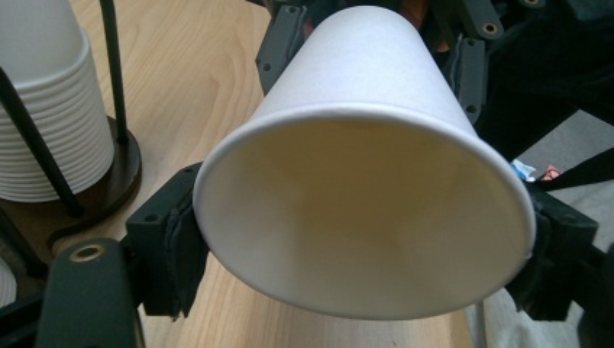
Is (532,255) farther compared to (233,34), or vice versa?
(233,34)

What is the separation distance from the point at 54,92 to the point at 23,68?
0.016 meters

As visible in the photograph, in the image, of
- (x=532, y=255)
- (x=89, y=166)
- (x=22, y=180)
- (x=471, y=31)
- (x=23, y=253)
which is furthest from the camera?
(x=89, y=166)

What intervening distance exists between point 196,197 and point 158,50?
0.323 meters

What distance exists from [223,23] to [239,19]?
0.095 ft

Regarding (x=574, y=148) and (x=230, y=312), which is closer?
(x=230, y=312)

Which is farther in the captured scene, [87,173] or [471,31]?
[87,173]

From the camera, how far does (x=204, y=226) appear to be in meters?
0.077

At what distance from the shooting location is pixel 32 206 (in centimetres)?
18.8

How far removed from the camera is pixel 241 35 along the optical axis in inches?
15.67

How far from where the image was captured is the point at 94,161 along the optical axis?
19.9 cm

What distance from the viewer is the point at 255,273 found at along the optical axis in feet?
0.284

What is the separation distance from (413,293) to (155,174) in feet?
0.700

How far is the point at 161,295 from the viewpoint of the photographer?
0.071 meters

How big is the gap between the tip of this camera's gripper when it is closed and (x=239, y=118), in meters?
0.213

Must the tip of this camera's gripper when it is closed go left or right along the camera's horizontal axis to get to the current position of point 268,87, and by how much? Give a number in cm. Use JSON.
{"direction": "left", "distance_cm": 2.2}

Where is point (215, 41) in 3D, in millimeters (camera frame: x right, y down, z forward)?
(-110, -159, 374)

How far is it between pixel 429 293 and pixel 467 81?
68 mm

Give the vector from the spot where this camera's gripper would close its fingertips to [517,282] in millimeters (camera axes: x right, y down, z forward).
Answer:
(41, 18, -39)

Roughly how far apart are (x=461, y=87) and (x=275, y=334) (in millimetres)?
172

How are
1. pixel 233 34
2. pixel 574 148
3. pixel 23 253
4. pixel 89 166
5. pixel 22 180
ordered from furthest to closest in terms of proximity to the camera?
pixel 574 148 > pixel 233 34 > pixel 89 166 > pixel 22 180 > pixel 23 253

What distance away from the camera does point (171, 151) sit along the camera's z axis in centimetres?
25.7

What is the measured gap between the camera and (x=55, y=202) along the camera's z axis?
0.632ft

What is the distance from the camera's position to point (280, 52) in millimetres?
101

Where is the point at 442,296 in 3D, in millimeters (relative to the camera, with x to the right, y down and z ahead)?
(35, 32, 82)

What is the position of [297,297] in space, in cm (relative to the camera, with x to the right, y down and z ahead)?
(-0.3, 3.5, 8.9)

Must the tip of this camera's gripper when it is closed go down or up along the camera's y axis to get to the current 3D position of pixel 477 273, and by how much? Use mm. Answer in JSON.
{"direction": "down", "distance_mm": 17}
